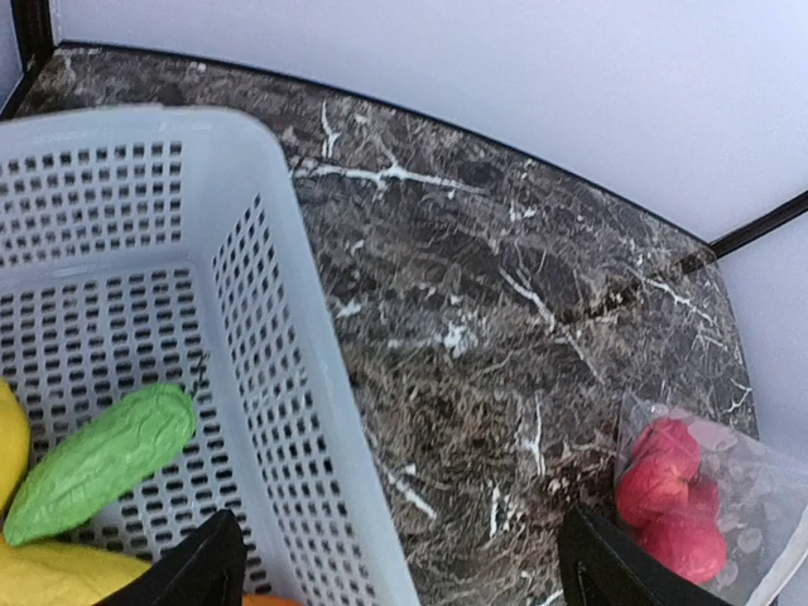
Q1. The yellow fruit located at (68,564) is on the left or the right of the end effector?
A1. left

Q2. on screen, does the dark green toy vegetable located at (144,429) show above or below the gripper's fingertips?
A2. above

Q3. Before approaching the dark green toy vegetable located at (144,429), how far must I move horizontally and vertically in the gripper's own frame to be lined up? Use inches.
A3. 5.1 left / 1.9 down

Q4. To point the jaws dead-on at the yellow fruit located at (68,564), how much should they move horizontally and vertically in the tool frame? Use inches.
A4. 6.4 left / 3.5 down

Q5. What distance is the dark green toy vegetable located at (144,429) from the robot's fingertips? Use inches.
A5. 6.3

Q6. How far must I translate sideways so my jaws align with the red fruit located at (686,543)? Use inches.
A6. 8.6 right

